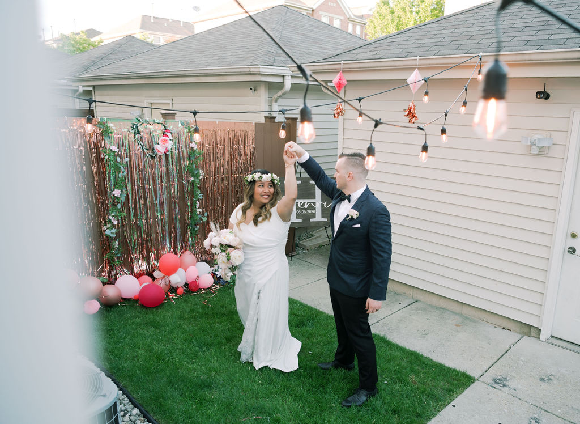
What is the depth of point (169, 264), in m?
5.645
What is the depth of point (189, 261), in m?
6.059
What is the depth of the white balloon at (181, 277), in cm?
585.2
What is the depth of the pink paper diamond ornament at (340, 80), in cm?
569.9
